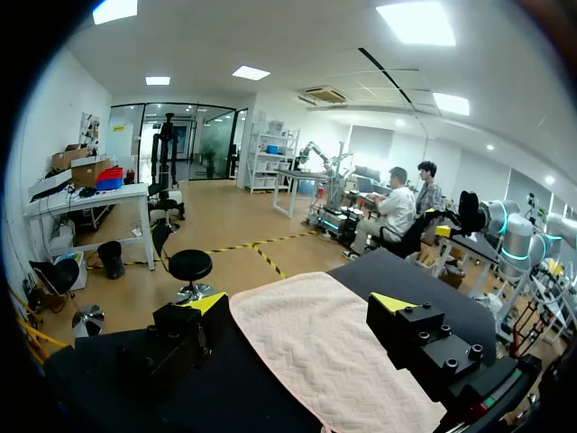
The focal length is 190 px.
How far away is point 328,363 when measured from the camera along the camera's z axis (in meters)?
0.29

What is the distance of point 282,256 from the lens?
2.06m

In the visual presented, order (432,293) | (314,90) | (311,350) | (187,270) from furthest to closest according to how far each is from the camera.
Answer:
(314,90) > (187,270) > (432,293) > (311,350)

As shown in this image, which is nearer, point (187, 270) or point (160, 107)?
point (187, 270)

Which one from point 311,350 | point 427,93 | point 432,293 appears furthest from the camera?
point 427,93

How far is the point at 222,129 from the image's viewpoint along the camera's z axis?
14.320 ft

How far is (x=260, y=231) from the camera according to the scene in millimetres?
2523

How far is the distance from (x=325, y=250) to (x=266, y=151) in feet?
9.11

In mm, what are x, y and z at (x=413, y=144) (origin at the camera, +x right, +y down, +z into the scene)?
(2916, -1980, 3833)

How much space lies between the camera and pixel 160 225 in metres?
0.98

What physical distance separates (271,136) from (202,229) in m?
2.64

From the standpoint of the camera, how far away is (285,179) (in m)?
4.79

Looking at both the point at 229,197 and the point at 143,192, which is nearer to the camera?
the point at 143,192

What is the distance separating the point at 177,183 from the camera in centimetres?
247.5

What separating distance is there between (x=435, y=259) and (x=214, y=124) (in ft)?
18.20

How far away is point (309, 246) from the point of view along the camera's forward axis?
2379mm

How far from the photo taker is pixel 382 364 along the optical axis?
289 mm

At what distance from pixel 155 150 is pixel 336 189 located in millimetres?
2805

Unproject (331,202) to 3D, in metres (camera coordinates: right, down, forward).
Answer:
(0.544, -0.336, 2.954)

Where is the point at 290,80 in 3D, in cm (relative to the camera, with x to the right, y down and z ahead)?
(-10.4, -255.2, 270.6)

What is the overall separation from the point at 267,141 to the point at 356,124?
2.70 m

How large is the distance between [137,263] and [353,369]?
1939 millimetres

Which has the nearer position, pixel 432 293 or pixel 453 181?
pixel 432 293
